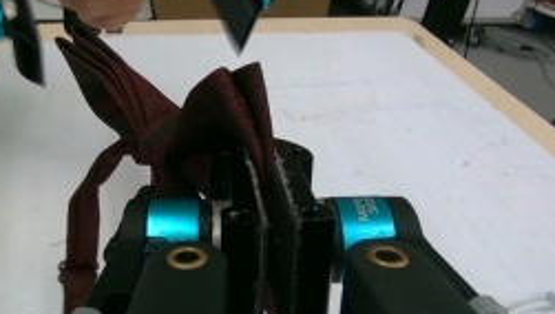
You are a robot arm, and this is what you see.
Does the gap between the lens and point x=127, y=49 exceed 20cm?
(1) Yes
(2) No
1
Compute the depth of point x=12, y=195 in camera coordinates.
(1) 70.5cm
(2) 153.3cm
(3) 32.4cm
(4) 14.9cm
3
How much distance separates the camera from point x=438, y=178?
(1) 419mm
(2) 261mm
1
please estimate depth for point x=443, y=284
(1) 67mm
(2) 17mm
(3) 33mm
1
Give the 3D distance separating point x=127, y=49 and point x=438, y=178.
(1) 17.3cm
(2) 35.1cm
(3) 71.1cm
2
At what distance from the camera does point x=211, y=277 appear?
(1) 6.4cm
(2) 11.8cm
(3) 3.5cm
1
